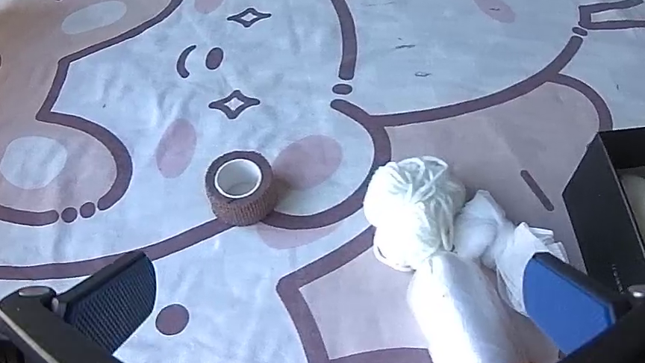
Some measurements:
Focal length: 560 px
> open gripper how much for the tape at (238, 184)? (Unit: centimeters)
4.3 centimeters
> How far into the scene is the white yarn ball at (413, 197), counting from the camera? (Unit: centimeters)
31.7 centimeters
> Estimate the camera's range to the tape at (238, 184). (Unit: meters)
0.359 meters
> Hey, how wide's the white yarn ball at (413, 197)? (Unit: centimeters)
5.8 centimeters
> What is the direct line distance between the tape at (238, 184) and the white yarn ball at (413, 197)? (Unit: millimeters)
116 millimeters
